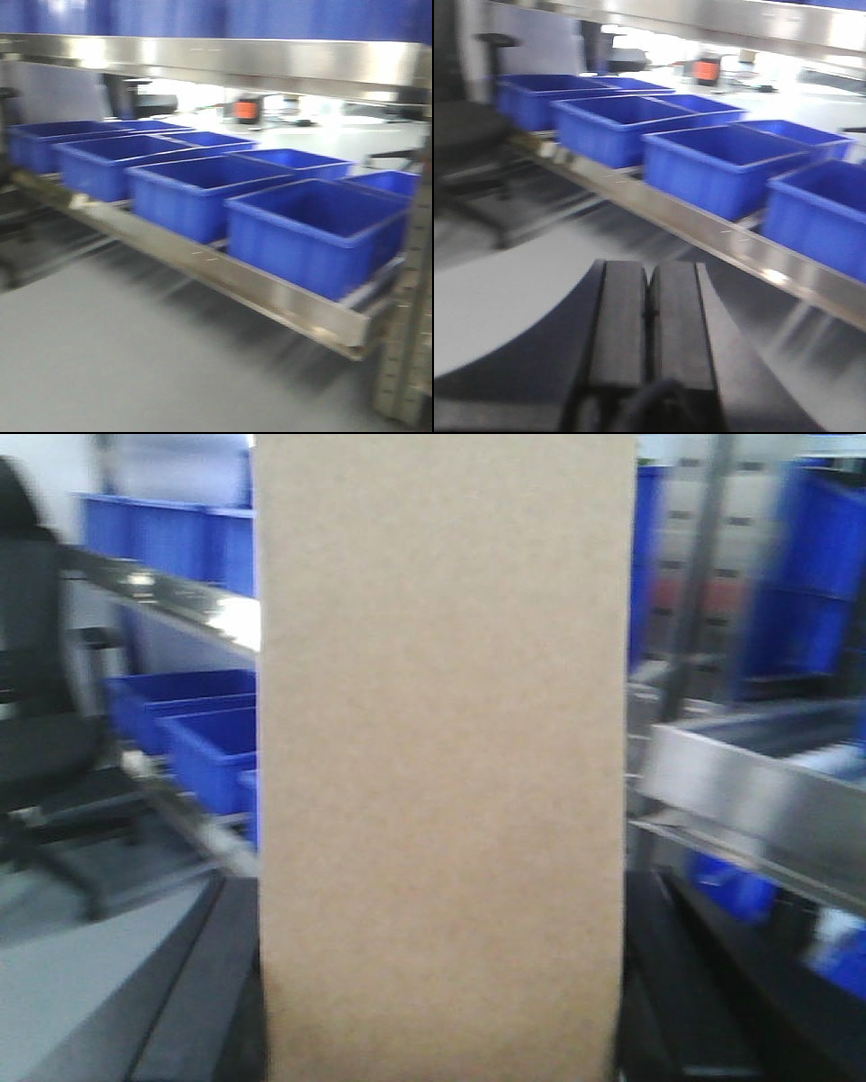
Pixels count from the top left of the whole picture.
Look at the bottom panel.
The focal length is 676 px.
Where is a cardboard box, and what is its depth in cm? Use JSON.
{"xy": [448, 743], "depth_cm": 8.7}
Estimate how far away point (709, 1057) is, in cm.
7.0
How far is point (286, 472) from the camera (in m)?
0.085
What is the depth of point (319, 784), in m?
0.088
